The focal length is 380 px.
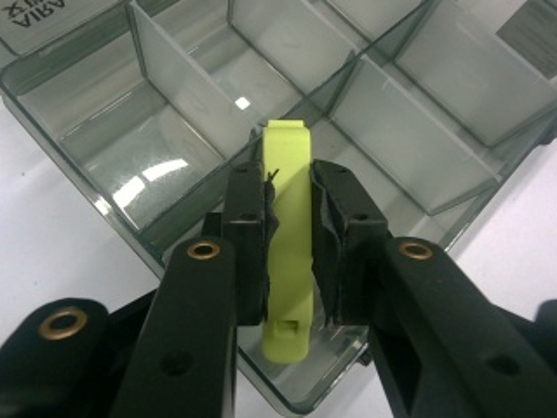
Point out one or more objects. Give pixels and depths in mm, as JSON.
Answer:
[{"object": "yellow-green clip", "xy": [288, 253], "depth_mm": 93}]

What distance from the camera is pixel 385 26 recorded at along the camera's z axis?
18.8cm

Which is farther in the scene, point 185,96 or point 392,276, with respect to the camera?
point 185,96

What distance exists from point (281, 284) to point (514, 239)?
13.0 cm

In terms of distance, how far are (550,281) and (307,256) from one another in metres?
0.135

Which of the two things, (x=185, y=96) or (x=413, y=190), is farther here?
(x=413, y=190)

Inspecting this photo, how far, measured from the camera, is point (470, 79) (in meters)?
0.164

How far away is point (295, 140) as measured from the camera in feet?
0.313

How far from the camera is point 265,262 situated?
0.081 meters

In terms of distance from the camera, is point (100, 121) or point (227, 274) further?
point (100, 121)

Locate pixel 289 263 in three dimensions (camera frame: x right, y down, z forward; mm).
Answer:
(3, 13, 93)

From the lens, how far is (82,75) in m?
0.148

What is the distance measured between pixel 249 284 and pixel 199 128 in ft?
0.317

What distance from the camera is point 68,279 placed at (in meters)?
0.131

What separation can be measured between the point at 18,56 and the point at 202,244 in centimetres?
11.8

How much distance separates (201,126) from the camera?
15.1 cm

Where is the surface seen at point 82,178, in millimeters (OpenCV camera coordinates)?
(-54, -8, 101)

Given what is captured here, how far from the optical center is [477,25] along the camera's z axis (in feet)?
0.482
